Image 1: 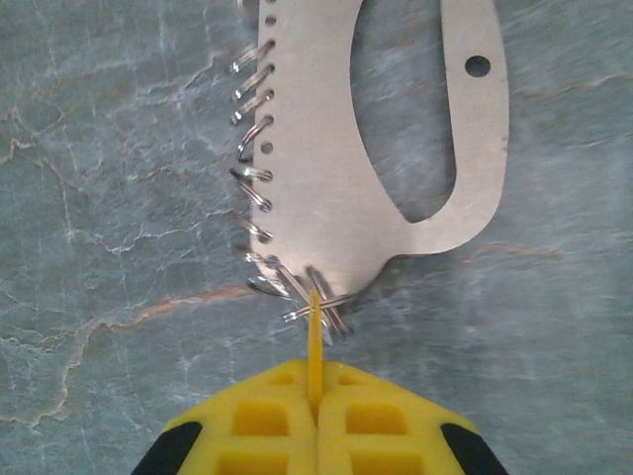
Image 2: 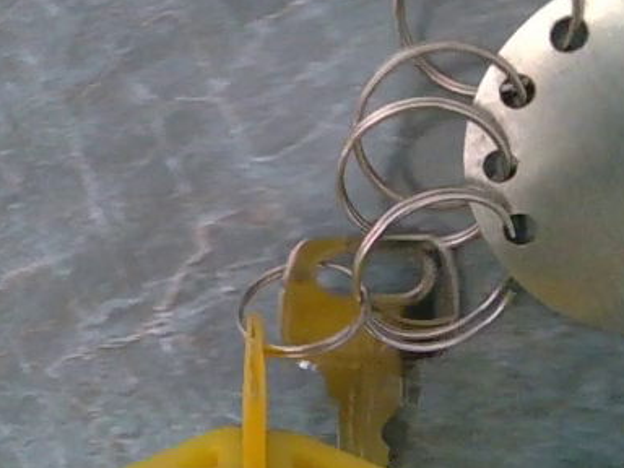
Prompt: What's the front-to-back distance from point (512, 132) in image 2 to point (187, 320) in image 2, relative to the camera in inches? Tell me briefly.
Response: Point (187, 320) in image 2 is farther by 1.1in.

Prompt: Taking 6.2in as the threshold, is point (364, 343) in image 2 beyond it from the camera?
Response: no

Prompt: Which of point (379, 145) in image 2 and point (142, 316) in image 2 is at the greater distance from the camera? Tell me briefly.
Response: point (142, 316) in image 2

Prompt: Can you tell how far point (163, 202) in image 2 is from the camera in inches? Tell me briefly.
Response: I'd say 4.5in.

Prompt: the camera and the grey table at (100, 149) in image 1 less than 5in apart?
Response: no

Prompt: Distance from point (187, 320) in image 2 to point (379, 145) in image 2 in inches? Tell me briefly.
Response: About 1.9in, straight-line.

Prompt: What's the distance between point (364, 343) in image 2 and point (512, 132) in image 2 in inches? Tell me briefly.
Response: Somewhere around 1.4in.

